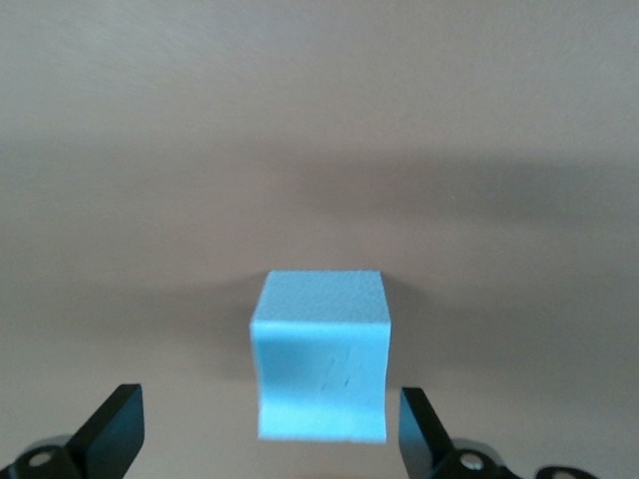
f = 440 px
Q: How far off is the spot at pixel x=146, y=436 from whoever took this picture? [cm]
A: 28.3 cm
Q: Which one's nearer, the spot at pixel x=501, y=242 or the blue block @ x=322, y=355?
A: The blue block @ x=322, y=355
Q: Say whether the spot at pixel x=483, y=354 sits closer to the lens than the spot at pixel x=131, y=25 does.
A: Nope
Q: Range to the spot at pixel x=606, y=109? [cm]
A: 21.2 cm
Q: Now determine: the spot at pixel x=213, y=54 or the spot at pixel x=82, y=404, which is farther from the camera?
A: The spot at pixel x=82, y=404
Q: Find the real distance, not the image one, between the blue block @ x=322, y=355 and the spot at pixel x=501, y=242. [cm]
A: 11.5 cm
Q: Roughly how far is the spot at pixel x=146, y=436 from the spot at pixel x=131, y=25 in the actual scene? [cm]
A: 24.5 cm
